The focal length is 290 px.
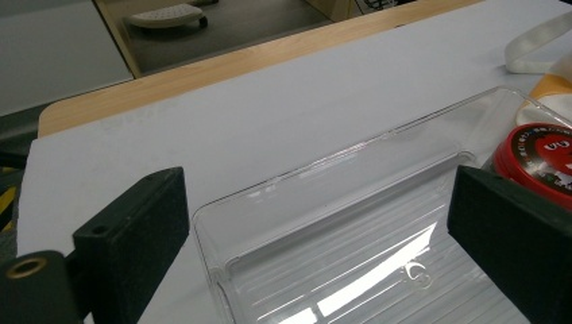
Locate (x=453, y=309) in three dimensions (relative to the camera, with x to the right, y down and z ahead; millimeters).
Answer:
(113, 100, 197)

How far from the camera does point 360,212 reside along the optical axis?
246mm

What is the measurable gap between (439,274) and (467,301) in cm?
2.3

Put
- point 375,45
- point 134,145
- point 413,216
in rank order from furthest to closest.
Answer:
point 375,45 → point 134,145 → point 413,216

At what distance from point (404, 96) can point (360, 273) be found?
220 millimetres

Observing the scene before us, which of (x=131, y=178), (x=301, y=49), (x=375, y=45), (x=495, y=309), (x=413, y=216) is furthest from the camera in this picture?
(x=301, y=49)

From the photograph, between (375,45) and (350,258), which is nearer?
(350,258)

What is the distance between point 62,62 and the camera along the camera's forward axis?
1151 millimetres

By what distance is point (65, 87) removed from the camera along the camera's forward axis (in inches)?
47.92

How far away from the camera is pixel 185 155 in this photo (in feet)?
0.97

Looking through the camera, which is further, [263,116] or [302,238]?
[263,116]

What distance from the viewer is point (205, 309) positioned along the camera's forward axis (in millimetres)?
204

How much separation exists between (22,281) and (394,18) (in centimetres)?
58.2

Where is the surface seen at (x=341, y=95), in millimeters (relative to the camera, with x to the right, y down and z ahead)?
(66, -79, 348)

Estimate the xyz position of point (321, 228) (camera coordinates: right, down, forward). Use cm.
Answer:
(2.9, 5.4, 23.8)

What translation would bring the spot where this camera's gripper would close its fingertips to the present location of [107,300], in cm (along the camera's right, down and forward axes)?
(-4.8, 2.2, -5.1)

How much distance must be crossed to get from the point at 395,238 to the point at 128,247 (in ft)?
0.69

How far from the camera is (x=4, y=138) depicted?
1155 millimetres

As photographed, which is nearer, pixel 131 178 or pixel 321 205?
pixel 321 205

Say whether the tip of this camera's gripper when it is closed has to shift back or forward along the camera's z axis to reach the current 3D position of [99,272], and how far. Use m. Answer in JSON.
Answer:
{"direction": "back", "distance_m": 0.053}

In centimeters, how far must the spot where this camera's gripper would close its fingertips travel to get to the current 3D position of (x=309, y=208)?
14.1

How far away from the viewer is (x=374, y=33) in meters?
0.48

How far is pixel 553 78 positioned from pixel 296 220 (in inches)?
11.62

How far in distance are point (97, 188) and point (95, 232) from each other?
0.25 m

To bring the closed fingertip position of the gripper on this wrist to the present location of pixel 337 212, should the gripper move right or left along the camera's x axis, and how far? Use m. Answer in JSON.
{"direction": "right", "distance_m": 0.034}

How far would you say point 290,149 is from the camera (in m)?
0.30

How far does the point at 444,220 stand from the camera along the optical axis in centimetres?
23.8
